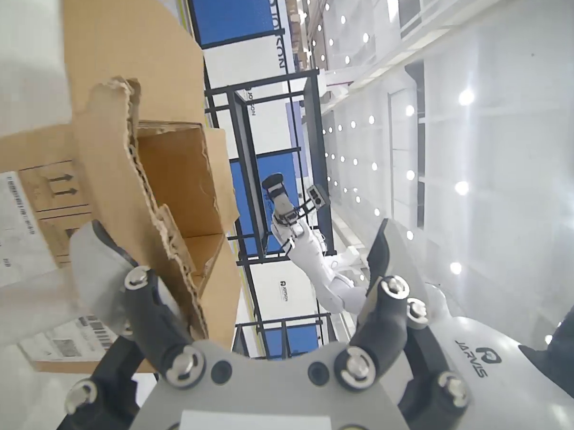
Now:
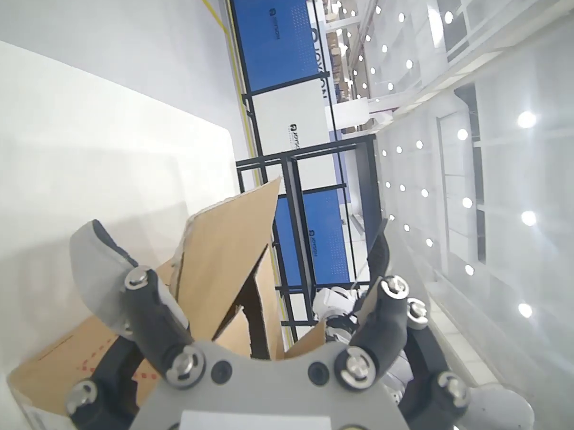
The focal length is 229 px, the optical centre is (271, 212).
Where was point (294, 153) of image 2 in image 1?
[242, 89]
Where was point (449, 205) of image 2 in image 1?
[395, 177]
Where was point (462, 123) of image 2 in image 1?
[410, 100]
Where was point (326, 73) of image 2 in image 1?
[281, 31]
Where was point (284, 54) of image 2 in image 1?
[239, 9]
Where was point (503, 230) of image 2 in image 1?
[439, 199]
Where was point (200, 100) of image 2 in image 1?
hidden
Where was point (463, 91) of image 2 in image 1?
[412, 67]
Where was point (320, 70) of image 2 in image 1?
[277, 29]
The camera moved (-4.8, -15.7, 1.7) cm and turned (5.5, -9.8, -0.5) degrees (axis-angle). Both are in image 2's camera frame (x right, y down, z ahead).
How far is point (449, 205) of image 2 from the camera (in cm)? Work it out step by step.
Same point in image 1: (395, 177)
Lens distortion: too large to triangulate
Estimated depth ≈ 487.3 cm
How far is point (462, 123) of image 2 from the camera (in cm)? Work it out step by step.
Same point in image 1: (410, 100)
Lens distortion: too large to triangulate
Estimated depth ≈ 444.4 cm
